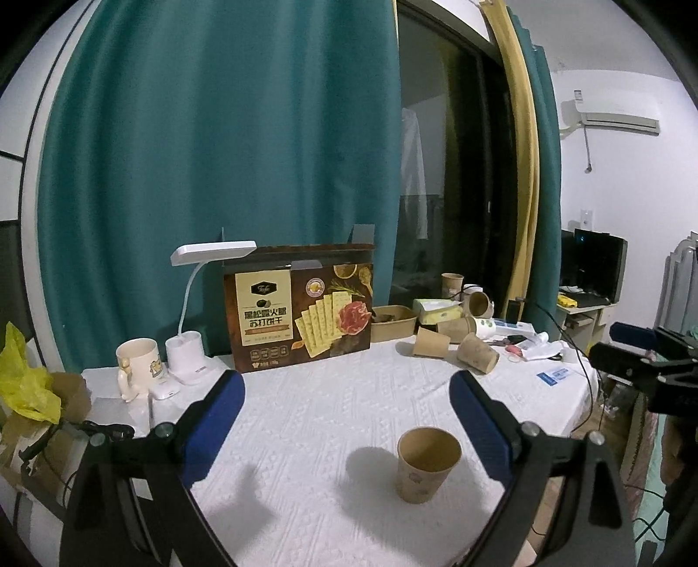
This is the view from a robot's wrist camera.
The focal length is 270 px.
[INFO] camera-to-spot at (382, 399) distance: 468 mm.
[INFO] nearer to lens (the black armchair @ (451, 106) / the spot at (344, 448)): No black armchair in this image.
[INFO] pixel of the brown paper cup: (428, 464)
